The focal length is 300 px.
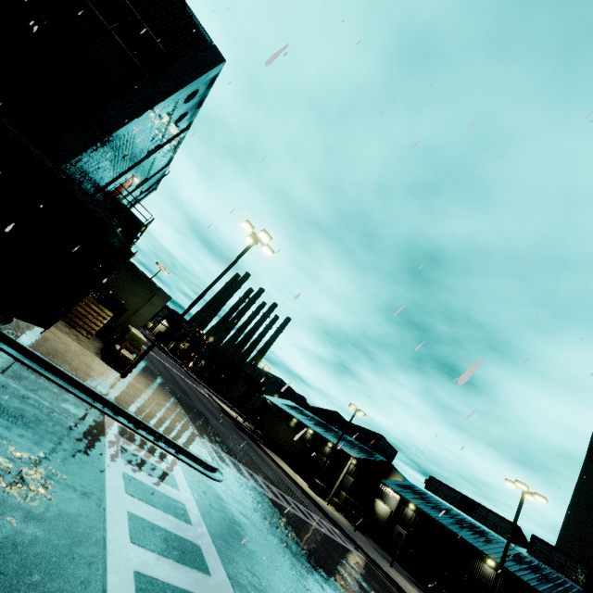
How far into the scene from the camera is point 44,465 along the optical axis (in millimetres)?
5023

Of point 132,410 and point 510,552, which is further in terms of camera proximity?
point 510,552

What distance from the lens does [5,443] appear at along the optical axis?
4805 mm

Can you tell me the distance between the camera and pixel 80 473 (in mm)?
5547

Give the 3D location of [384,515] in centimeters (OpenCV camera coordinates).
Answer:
(1143, 2832, 3831)

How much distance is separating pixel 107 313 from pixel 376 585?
69.1 feet

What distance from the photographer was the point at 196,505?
26.2ft

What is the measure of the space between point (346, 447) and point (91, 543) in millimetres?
38296

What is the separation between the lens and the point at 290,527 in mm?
12945

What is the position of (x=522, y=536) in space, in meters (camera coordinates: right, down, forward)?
(25.47, 27.14, 33.47)

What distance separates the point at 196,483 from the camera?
9492 mm

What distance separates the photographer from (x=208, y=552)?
6.30 m

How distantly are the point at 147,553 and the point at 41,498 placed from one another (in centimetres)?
192

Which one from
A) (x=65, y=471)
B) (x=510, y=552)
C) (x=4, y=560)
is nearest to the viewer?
(x=4, y=560)

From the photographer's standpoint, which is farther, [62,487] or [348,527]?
[348,527]

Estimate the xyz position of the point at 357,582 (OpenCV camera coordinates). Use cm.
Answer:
(264, 1244, 1291)

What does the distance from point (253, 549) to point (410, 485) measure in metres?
39.1

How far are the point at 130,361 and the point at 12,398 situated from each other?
8423 millimetres

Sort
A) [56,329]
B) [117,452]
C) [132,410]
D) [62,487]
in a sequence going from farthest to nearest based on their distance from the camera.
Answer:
[56,329]
[132,410]
[117,452]
[62,487]

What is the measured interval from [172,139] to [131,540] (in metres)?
23.8

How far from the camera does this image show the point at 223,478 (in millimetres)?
12203

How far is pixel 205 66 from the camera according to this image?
15.1 m
